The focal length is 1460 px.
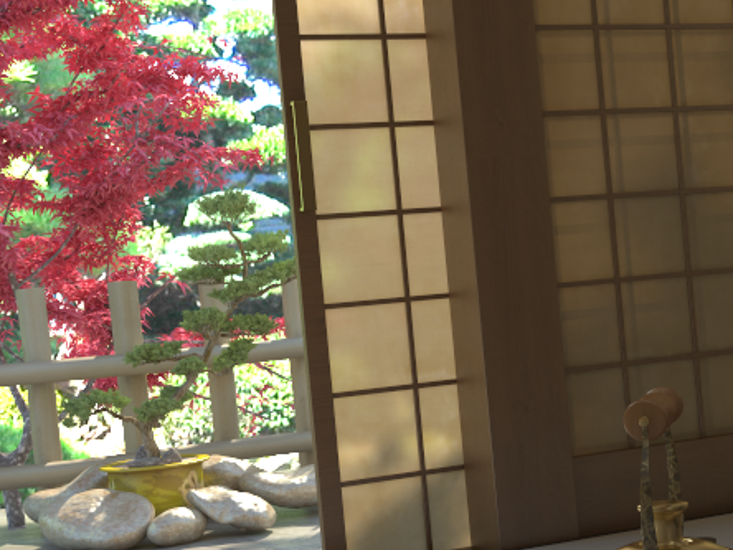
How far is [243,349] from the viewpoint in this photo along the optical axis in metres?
6.01

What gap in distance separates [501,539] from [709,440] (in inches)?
30.4

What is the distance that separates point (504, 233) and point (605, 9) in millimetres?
792

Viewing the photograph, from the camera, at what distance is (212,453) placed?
21.3 feet

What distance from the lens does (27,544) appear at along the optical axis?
5.80 meters

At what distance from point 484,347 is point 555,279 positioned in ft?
0.97

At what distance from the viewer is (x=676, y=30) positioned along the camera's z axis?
4.45 m

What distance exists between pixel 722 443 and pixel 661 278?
1.76 ft

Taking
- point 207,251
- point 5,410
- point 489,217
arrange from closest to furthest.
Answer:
point 489,217 → point 207,251 → point 5,410

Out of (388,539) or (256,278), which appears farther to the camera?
(256,278)

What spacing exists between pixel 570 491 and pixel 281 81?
141 centimetres

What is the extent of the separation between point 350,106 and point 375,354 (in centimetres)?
70

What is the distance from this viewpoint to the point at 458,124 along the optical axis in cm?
408

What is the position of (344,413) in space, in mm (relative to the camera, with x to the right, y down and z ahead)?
(-62, 389, 4098)

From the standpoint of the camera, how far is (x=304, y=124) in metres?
4.04

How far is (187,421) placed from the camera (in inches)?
404

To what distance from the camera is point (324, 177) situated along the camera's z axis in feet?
13.5

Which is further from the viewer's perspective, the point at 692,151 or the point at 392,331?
the point at 692,151

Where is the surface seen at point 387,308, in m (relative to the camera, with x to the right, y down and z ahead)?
(0.06, 0.09, 4.17)

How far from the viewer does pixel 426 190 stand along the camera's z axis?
4227mm

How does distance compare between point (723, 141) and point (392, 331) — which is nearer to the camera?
point (392, 331)

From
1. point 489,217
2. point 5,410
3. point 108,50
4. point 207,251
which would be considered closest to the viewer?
point 489,217

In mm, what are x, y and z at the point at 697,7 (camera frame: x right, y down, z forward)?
(1013, -817, 4479)
